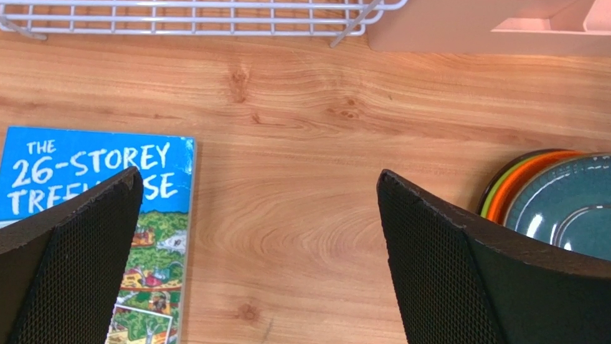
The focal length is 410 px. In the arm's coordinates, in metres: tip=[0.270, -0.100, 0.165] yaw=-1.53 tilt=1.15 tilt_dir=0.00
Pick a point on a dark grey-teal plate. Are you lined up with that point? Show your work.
Dark grey-teal plate: at (583, 205)
Spot straight below the gripper: (240, 211)
Offset right in the image ≈ 0.247 m
Offset up in the image ≈ 0.007 m
Image right, in the arm's axes = (cos(yaw), sin(yaw)) = (cos(-1.53), sin(-1.53)) = (0.041, -0.999)
Image up, in the arm's axes = (-sin(yaw), cos(yaw)) = (0.999, 0.041)
Move = offset right × image right + offset up × image up = 0.247 × (0.041, -0.999) + 0.007 × (0.999, 0.041) = (0.017, -0.246) m
New position = tip + move = (0.270, -0.100) + (0.017, -0.246) = (0.287, -0.346) m
Length of the move = √(0.017² + (-0.246)²) = 0.247 m
Lined up (within 0.02 m)? 0.247 ≥ 0.02, so no
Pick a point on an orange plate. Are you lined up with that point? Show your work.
Orange plate: at (536, 164)
Spot straight below the gripper: (240, 211)
Offset right in the image ≈ 0.218 m
Offset up in the image ≈ 0.036 m
Image right, in the arm's axes = (cos(yaw), sin(yaw)) = (cos(-1.53), sin(-1.53)) = (0.041, -0.999)
Image up, in the arm's axes = (-sin(yaw), cos(yaw)) = (0.999, 0.041)
Move = offset right × image right + offset up × image up = 0.218 × (0.041, -0.999) + 0.036 × (0.999, 0.041) = (0.045, -0.216) m
New position = tip + move = (0.270, -0.100) + (0.045, -0.216) = (0.315, -0.316) m
Length of the move = √(0.045² + (-0.216)²) = 0.221 m
Lined up (within 0.02 m)? 0.221 ≥ 0.02, so no
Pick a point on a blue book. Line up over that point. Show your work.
Blue book: at (57, 161)
Spot straight below the gripper: (240, 211)
Offset right in the image ≈ -0.126 m
Offset up in the image ≈ 0.029 m
Image right, in the arm's axes = (cos(yaw), sin(yaw)) = (cos(-1.53), sin(-1.53)) = (0.041, -0.999)
Image up, in the arm's axes = (-sin(yaw), cos(yaw)) = (0.999, 0.041)
Move = offset right × image right + offset up × image up = -0.126 × (0.041, -0.999) + 0.029 × (0.999, 0.041) = (0.024, 0.127) m
New position = tip + move = (0.270, -0.100) + (0.024, 0.127) = (0.294, 0.027) m
Length of the move = √(0.024² + 0.127²) = 0.129 m
Already lined up (within 0.02 m)? 0.129 ≥ 0.02, so no
